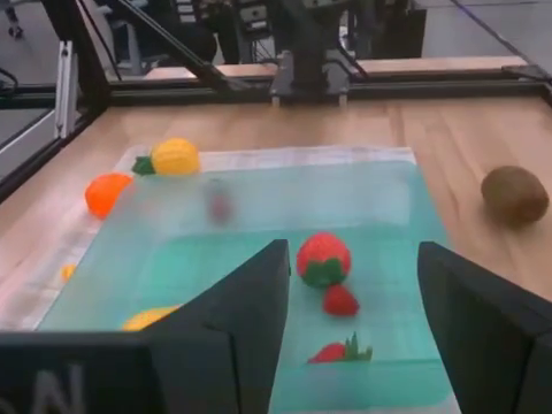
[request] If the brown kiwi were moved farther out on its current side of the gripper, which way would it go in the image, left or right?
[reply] right
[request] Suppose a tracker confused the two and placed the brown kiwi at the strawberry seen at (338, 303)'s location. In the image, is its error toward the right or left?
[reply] left
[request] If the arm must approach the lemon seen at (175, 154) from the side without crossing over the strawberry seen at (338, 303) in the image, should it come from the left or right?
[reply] left
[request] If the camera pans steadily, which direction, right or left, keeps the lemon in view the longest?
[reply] left
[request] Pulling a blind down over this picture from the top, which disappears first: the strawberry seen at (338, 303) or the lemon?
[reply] the lemon
